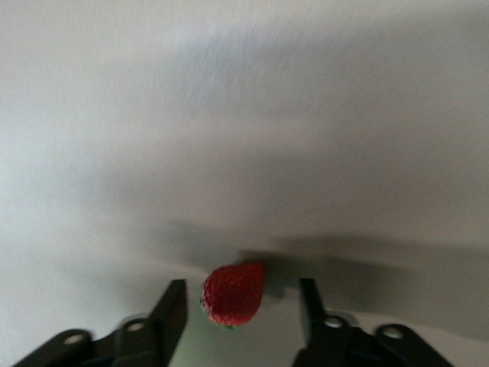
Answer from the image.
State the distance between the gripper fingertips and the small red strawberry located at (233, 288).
The gap is 0.020 m.

